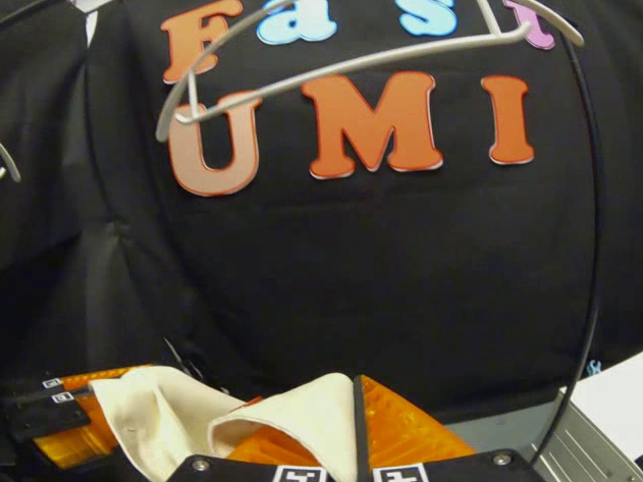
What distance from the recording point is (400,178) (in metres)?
0.807

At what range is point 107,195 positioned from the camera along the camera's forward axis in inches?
32.17

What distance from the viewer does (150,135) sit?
0.857 metres

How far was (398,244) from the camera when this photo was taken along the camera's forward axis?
81.3 centimetres

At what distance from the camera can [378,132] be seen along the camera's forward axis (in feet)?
2.641

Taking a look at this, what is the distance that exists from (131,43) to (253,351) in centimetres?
119.5

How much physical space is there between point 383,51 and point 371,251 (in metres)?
0.675

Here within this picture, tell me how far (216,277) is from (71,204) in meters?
0.524

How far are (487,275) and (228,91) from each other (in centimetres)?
93.7

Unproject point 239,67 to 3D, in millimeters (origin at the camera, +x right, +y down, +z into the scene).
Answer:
(-250, -573, 813)

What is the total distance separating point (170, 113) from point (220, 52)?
0.697 meters

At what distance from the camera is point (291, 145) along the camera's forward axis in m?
0.838

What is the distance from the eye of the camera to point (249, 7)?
2.514ft

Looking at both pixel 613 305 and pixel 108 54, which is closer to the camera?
pixel 108 54

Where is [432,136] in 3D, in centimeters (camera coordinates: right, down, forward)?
(29.4, -31.7, 79.2)

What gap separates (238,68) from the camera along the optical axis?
0.813m

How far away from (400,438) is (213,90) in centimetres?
99.5

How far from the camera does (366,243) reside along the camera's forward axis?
82.6 cm

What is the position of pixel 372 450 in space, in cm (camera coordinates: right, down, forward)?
(1.5, 7.8, 8.5)
